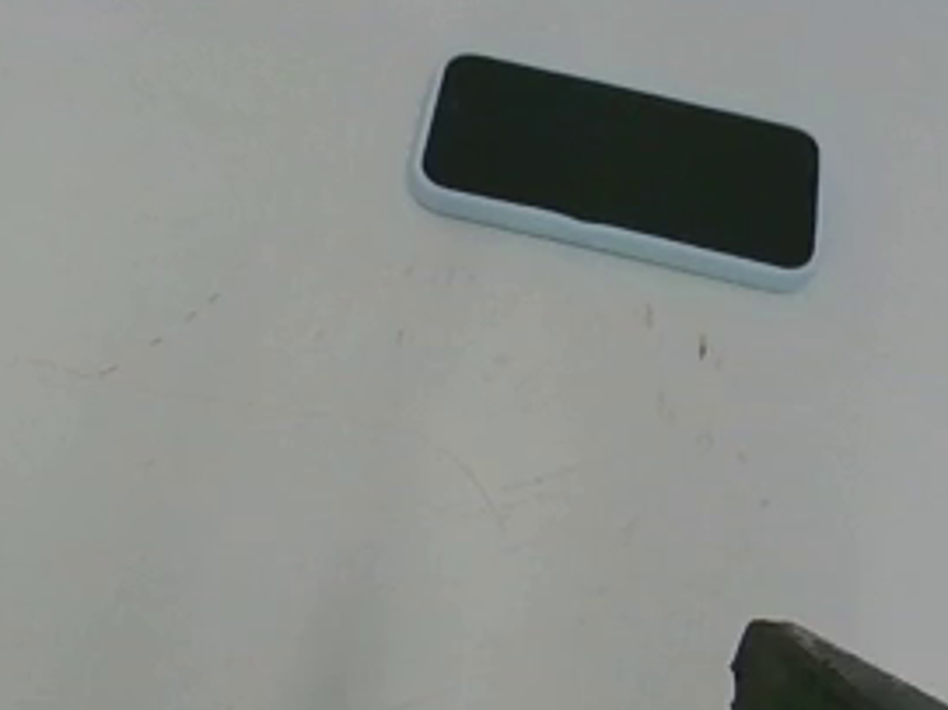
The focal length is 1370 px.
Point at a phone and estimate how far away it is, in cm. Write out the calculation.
Pixel: (529, 152)
Endpoints: (421, 124), (816, 217)
Span in pixels = √((816 − 421)² + (217 − 124)²) = 406 px
True span ≈ 14.7 cm
Distance = focal length × true span ÷ span in pixels = 1370 × 14.7 ÷ 406 = 49.6 cm
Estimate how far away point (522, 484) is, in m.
0.442
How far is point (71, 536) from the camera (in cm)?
42.0
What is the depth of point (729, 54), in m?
0.542
